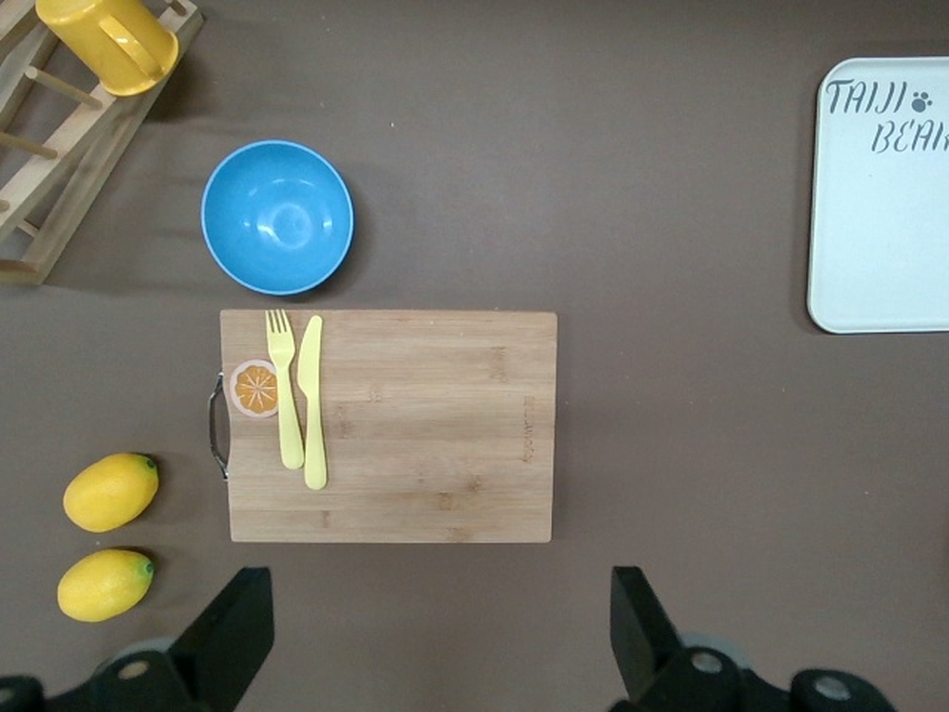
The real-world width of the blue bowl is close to 13.1 centimetres.
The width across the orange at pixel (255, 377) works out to 4.6 centimetres.
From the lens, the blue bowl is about 54.4 centimetres away.
